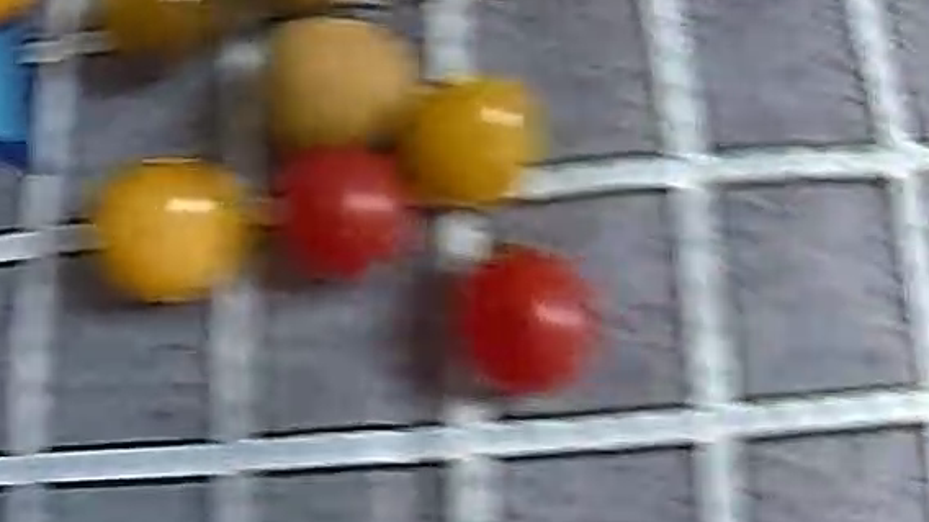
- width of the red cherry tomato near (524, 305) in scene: 2.1 cm
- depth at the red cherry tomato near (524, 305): 14.3 cm
